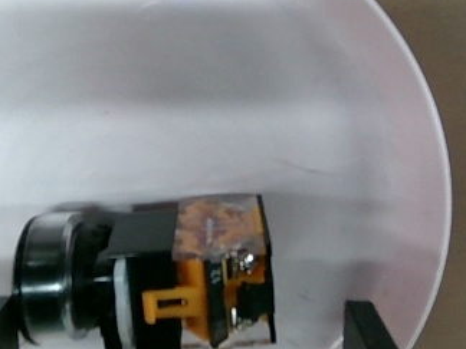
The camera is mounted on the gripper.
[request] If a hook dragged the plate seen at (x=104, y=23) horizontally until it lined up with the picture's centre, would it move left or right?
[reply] right
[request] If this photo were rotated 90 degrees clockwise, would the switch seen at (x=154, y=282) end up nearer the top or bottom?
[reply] top
